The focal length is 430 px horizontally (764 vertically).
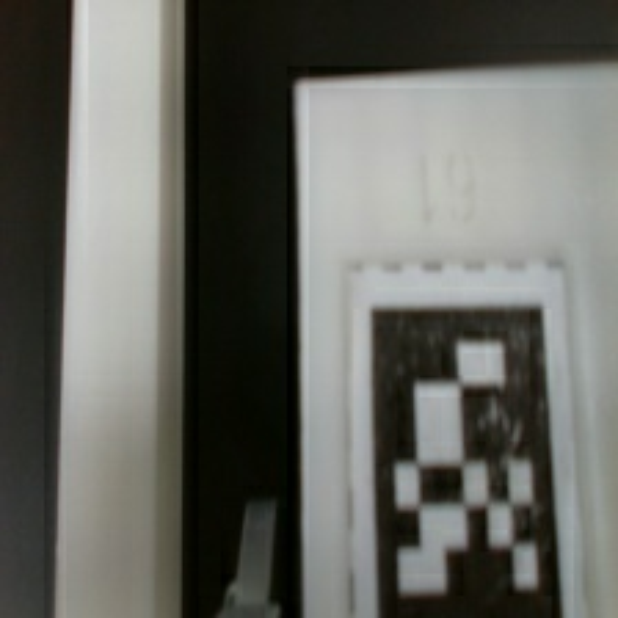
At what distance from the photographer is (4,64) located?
13.0 centimetres

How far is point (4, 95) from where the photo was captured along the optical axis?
0.129 m
